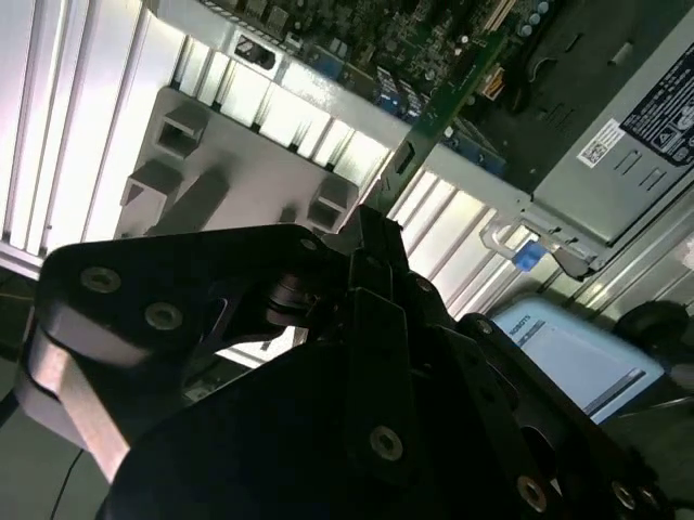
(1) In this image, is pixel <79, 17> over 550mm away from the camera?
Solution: No.
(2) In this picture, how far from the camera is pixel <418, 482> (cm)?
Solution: 6.5cm.
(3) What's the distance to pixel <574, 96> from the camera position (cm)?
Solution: 26.0cm.
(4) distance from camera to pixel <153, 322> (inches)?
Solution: 2.8in.
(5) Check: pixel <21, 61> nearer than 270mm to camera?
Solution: No.
